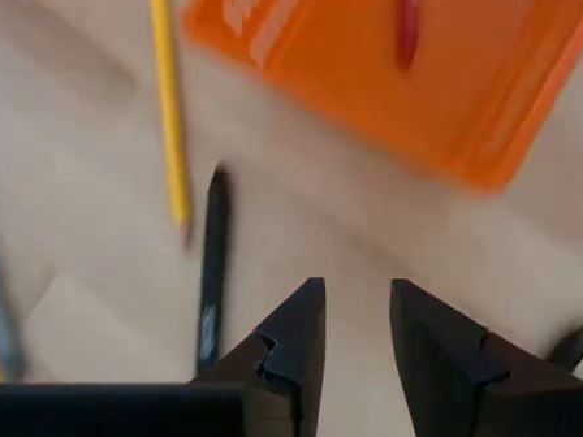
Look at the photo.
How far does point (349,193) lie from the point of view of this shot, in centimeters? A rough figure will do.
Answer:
18cm from the camera.
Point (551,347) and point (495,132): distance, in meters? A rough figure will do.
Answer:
0.09m
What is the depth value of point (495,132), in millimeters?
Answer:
Around 170mm.
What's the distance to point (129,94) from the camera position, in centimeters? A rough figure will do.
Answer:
20cm, roughly.
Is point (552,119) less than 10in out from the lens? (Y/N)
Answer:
Y
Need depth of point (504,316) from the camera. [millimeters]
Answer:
Its depth is about 168mm.
